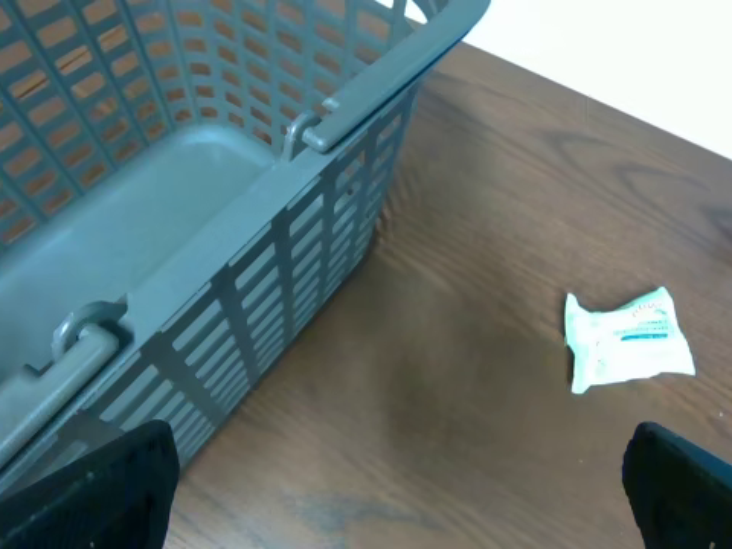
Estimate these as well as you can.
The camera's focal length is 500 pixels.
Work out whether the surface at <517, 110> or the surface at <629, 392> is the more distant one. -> The surface at <517, 110>.
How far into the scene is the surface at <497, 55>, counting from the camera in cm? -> 63.8 cm.
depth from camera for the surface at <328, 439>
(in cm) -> 39.9 cm.
